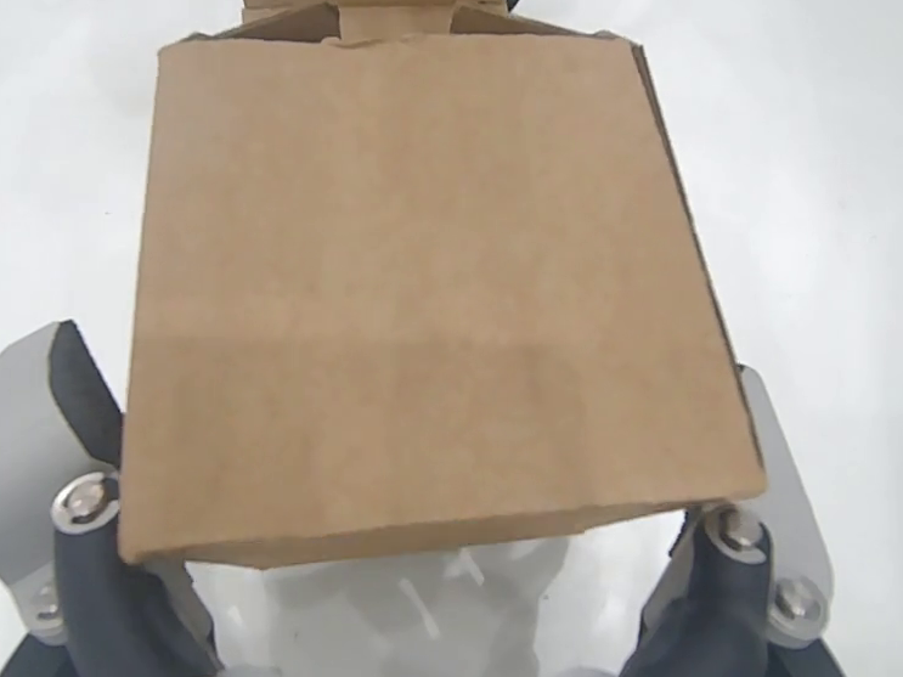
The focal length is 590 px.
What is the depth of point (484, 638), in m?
0.14
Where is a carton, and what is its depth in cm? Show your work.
Pixel: (410, 270)
Opposite edges: (140, 262), (685, 206)
Size in pixels = √((685 − 140)² + (262 − 206)²) = 548 px
Physical size ≈ 8.2 cm
Depth = focal length × physical size ÷ size in pixels = 590 × 8.2 ÷ 548 = 8.8 cm
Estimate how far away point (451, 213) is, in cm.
8.6
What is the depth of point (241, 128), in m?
0.09
